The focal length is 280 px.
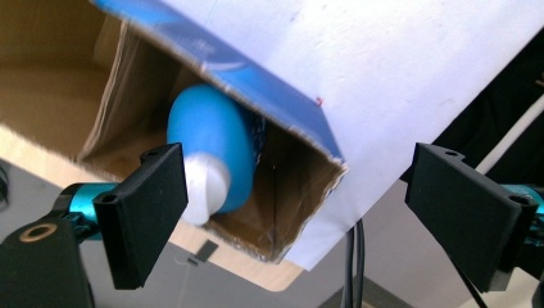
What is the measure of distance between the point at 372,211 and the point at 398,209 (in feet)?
0.337

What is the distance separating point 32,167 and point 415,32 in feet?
1.644

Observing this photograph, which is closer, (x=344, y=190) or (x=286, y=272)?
(x=344, y=190)

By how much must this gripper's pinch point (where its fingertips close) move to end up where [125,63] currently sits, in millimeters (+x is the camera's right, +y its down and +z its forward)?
(-106, -66, 67)

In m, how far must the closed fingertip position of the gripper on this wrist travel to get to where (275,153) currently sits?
0.237

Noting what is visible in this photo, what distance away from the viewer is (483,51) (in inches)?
11.79

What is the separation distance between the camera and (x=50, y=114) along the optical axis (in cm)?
21.5

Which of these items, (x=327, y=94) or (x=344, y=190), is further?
(x=344, y=190)

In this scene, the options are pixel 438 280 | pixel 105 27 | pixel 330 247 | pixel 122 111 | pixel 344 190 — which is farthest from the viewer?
pixel 438 280

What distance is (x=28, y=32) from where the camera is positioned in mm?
236

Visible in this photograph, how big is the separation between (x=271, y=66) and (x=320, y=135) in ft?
0.489

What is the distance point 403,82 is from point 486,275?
11.08 inches

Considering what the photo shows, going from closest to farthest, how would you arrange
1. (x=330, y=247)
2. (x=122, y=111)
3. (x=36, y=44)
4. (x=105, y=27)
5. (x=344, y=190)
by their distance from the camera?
(x=122, y=111)
(x=36, y=44)
(x=105, y=27)
(x=344, y=190)
(x=330, y=247)

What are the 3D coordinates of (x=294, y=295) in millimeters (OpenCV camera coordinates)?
(105, 671, 1313)

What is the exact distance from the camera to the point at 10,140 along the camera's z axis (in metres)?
0.355

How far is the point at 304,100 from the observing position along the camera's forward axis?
0.290 m

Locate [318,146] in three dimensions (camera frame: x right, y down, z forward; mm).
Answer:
(28, -4, 167)

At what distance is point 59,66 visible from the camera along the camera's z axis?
0.271 metres

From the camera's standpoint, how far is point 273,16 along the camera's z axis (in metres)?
0.292

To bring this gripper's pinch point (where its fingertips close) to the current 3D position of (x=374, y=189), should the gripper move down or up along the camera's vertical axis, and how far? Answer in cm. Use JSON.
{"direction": "down", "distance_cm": 3.9}

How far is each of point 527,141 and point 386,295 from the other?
117.2cm

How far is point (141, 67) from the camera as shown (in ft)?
0.688

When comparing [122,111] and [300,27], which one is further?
[300,27]

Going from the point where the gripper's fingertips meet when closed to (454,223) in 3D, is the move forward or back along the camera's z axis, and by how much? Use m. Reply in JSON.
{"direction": "back", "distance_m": 0.029}

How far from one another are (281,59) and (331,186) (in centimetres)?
18.1

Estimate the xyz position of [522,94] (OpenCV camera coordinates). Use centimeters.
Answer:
(33.6, -8.0, 37.0)

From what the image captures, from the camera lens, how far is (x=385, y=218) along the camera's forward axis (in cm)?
113.6
